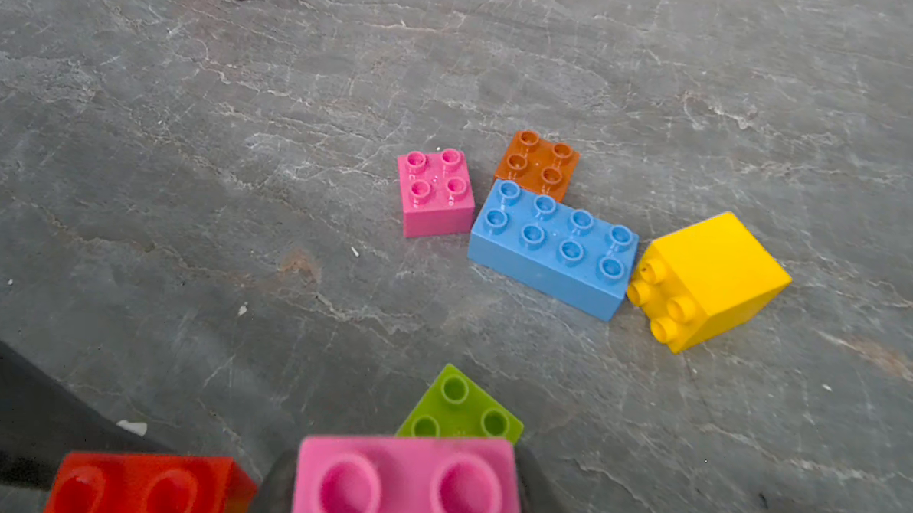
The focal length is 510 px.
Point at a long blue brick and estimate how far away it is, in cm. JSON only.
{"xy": [572, 256], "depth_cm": 20.8}
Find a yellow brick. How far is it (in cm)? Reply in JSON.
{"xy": [705, 278], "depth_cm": 18.9}
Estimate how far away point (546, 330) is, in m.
0.210
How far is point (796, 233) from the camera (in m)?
0.238
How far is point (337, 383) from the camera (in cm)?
19.7
